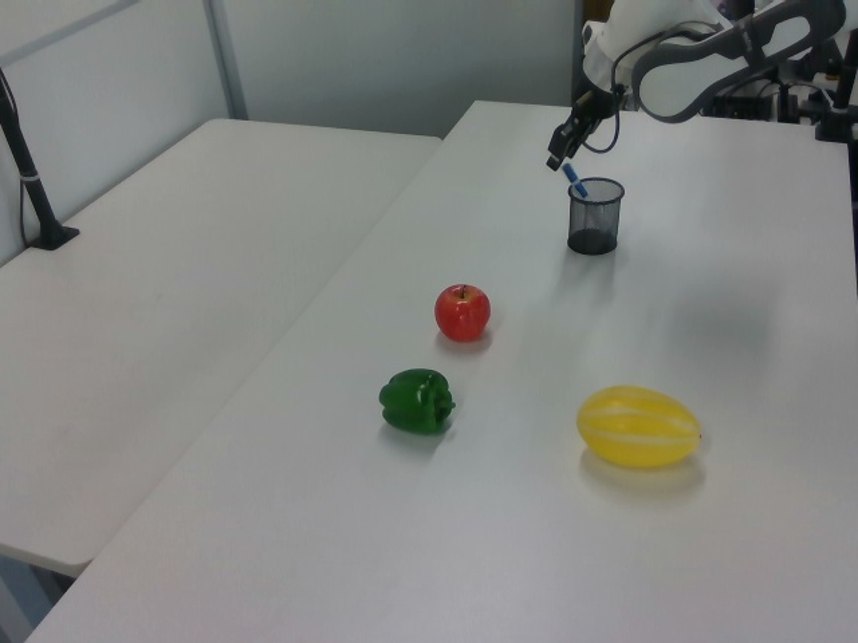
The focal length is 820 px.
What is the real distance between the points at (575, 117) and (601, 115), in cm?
3.8
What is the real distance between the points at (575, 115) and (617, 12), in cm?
17.2
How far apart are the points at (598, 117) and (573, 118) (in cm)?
3.9
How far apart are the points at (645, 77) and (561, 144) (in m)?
0.226
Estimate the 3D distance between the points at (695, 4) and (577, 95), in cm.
21.3
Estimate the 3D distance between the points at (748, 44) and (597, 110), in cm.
27.8
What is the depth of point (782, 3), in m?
0.921
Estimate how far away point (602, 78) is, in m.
1.148
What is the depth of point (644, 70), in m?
1.027
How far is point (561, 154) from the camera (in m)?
1.256
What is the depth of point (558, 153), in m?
1.263
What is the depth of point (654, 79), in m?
1.016
